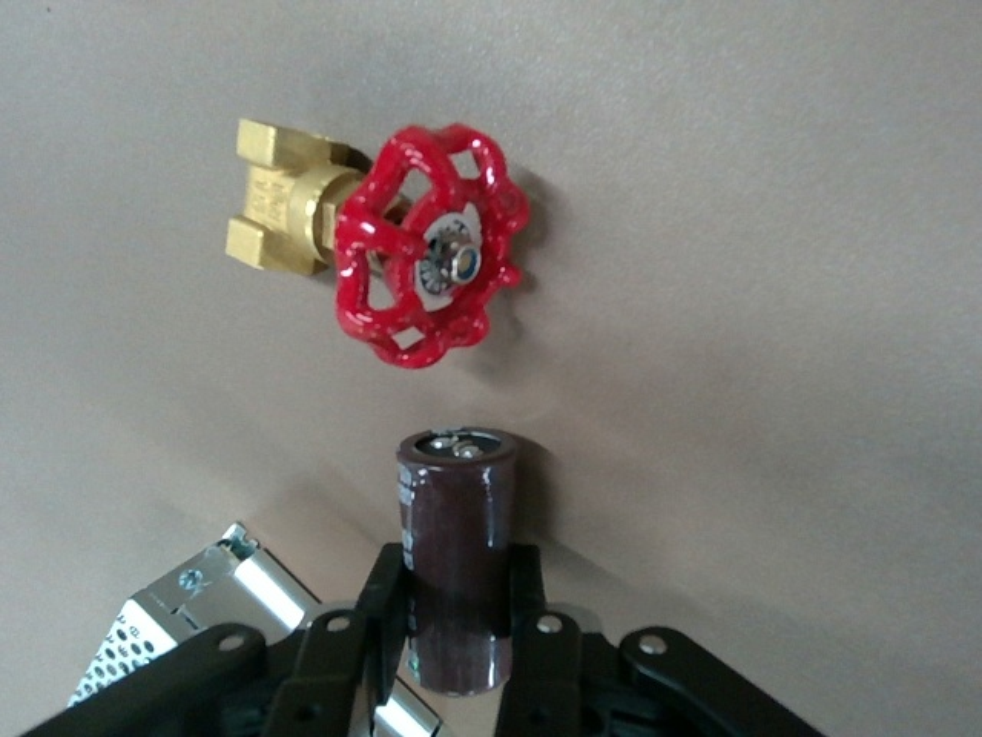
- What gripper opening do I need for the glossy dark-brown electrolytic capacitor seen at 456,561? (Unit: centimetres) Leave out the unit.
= 2.6
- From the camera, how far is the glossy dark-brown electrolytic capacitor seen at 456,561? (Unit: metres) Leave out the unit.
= 0.141
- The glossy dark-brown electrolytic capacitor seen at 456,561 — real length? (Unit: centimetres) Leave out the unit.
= 6.6
